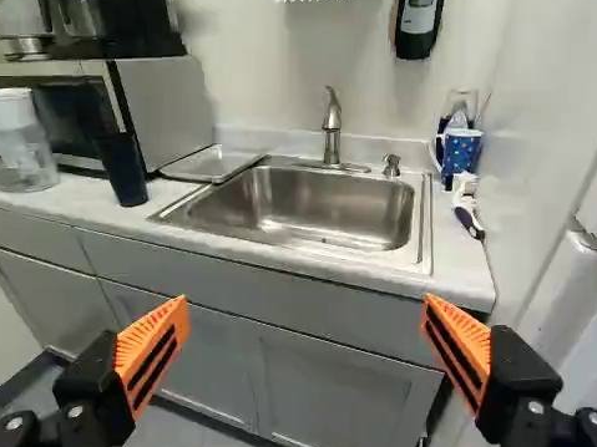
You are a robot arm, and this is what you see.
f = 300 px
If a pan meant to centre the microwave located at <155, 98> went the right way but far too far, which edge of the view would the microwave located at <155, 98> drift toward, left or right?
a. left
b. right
b
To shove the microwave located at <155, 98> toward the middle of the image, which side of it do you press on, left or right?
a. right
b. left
b
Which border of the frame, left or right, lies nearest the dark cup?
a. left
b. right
a
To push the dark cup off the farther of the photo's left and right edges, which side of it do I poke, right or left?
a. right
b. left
b
